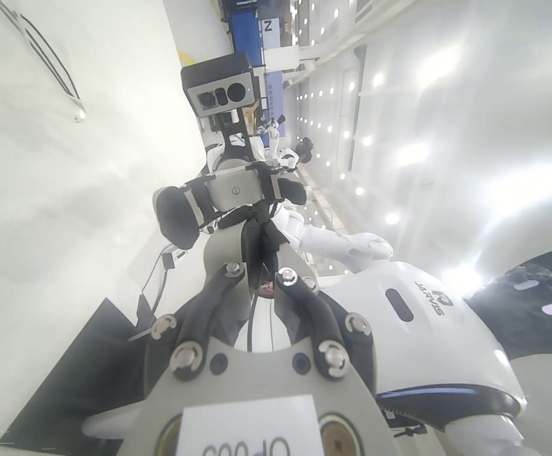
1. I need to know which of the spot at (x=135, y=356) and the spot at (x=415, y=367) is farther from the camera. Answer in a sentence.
The farther one is the spot at (x=135, y=356).
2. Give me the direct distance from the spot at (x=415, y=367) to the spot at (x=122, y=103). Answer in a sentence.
The distance is about 68.3cm.
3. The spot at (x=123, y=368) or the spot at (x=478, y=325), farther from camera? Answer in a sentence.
The spot at (x=123, y=368), it's more distant.
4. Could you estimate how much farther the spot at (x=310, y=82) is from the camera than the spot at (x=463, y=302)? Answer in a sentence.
That's about 609.5cm.
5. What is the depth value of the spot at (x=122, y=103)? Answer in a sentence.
The spot at (x=122, y=103) sits about 34.9cm away.
